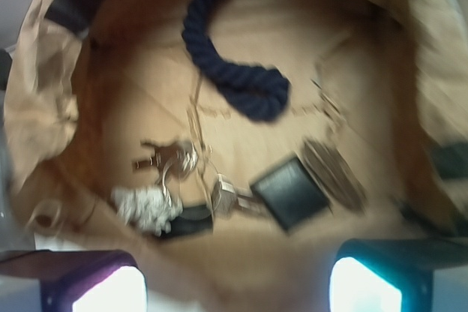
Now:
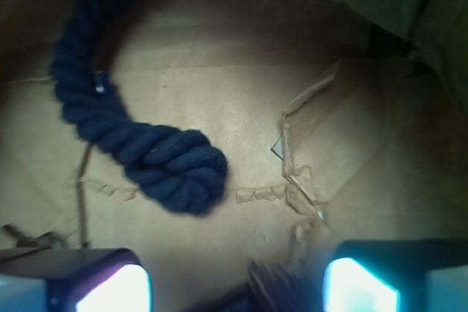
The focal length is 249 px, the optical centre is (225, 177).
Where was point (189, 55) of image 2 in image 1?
[257, 24]
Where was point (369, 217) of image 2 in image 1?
[374, 119]
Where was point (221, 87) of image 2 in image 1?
[279, 44]
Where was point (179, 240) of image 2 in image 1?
[259, 139]
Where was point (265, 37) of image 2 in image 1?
[305, 10]
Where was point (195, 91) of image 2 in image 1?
[263, 47]
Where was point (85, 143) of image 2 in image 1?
[196, 83]
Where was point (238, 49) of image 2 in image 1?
[289, 19]
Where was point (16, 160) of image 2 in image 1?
[149, 97]
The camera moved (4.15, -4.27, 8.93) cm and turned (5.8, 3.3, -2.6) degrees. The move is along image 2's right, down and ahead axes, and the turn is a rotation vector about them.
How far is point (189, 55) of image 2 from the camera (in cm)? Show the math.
Match in image 1: (257, 24)
Lens distortion: small
With the camera's turn undone = (257, 24) rotated by (-5.8, -3.3, 2.6) degrees = (247, 59)
Parallax in x = 247 - 189 = 58 px
Pixels from centre = 247 - 225 = 22 px
Depth = (focal length × move right - pixels from centre × move ahead) / parallax = (249 × 4.15 - 22 × 8.93) / 58 = (1033.35 - 196.46) / 58 = 836.89 / 58 = 14.4 cm
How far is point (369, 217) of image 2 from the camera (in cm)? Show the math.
Match in image 1: (374, 119)
Lens distortion: small
With the camera's turn undone = (374, 119) rotated by (-5.8, -3.3, 2.6) degrees = (355, 153)
Parallax in y = 153 - 217 = -64 px
Pixels from centre = 153 - 177 = -24 px
Depth = (focal length × move down - pixels from centre × move ahead) / parallax = (249 × (-4.27) - (-24) × 8.93) / (-64) = (-1063.23 - (-214.32)) / (-64) = -848.91 / (-64) = 13.3 cm
